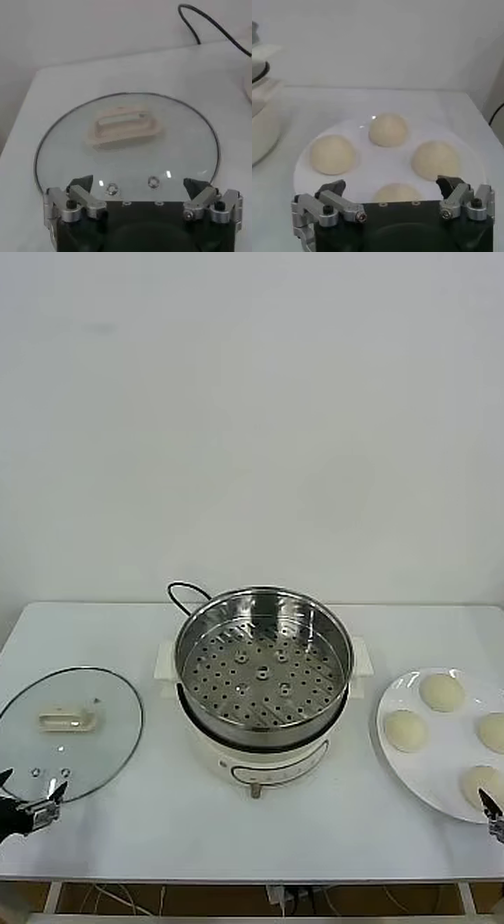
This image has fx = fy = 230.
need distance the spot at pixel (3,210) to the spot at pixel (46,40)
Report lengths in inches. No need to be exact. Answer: 17 inches.
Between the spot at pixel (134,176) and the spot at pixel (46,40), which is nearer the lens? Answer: The spot at pixel (134,176).
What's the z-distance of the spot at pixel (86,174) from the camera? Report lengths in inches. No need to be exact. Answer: 12 inches.
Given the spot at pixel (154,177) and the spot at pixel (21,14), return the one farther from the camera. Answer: The spot at pixel (21,14).
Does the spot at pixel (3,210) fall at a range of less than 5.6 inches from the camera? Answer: No.
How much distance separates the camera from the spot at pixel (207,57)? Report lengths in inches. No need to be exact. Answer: 22 inches.
